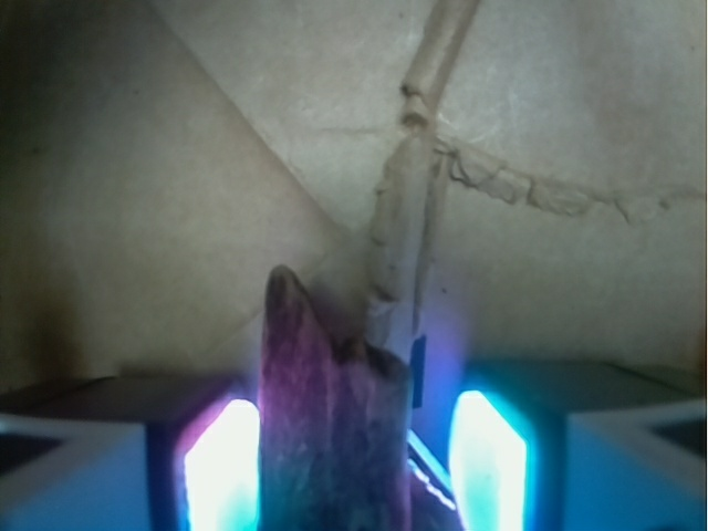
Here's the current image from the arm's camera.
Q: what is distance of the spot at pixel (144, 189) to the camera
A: 73 millimetres
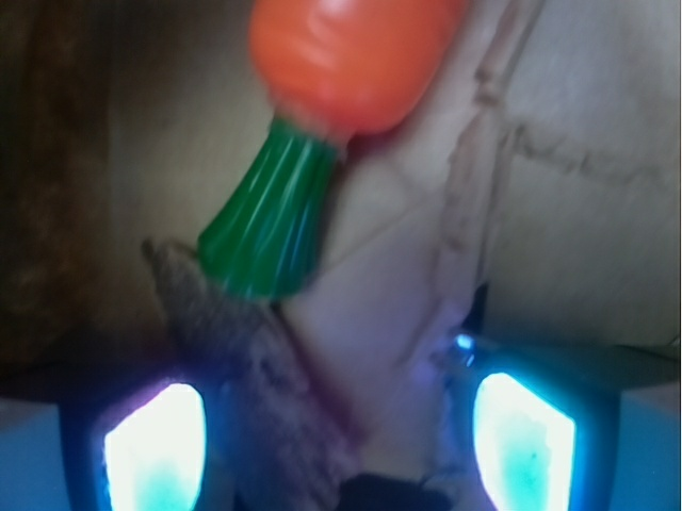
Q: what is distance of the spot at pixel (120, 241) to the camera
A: 95 millimetres
